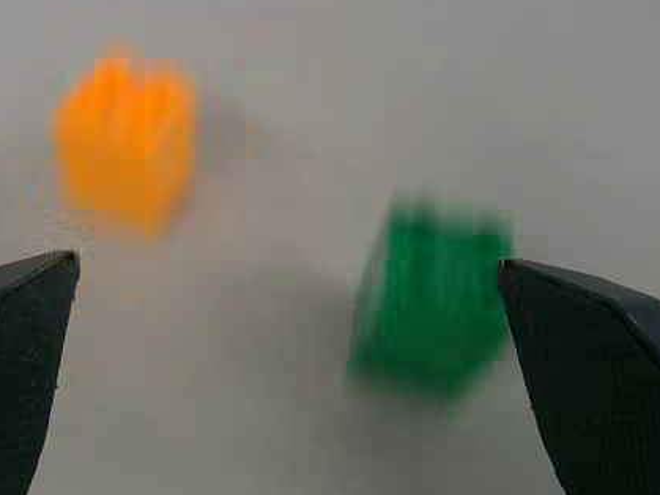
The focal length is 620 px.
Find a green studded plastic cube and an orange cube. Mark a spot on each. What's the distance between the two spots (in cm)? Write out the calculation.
Green studded plastic cube: pixel (429, 314), depth: about 14.4 cm
Orange cube: pixel (125, 128), depth: about 17.9 cm
Difference in the image plane: about 9.2 cm
Depth difference = 17.9 - 14.4 = 3.5 cm
Distance = sqrt(difference in the image plane^2 + depth difference^2) = sqrt(9.2^2 + 3.5^2) = 9.8 cm
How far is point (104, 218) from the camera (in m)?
0.200
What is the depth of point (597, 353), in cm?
7.5
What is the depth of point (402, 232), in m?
0.161
